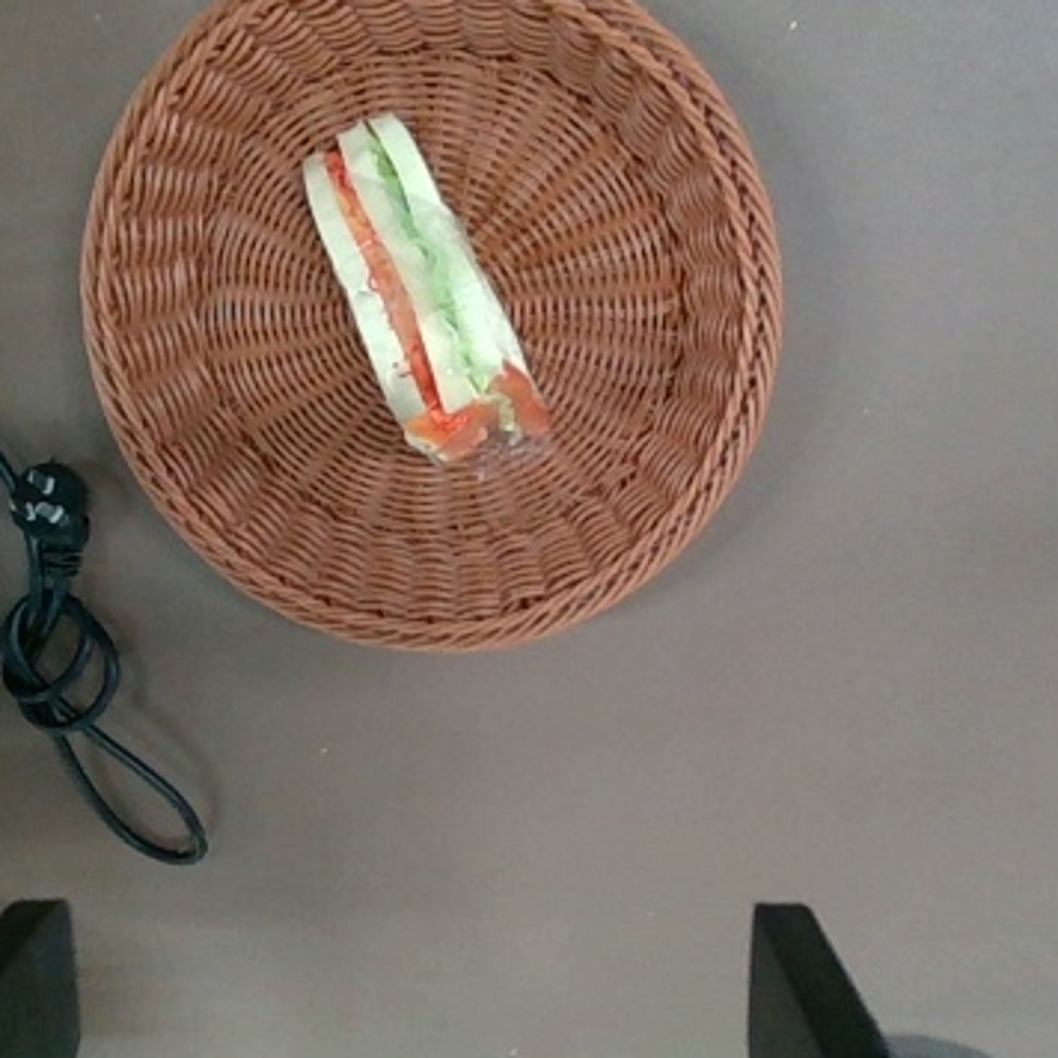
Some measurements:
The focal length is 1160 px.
Operator: quick q: the sandwich at [423, 295] or the round reddish-brown basket at [206, 390], which is smaller in real life?
Robot: The sandwich
Operator: To move the sandwich at [423, 295] onto the spot where the plug at [54, 512] is, which way and how far in camera left/right, up/down and forward/back? Measure in centimetres.
Robot: Left 18.3 cm, then down 7.9 cm, then forward 10.7 cm
Operator: With the sandwich at [423, 295] as reference, answer right or left: where is the round reddish-brown basket at [206, 390] in the image?
Robot: Left
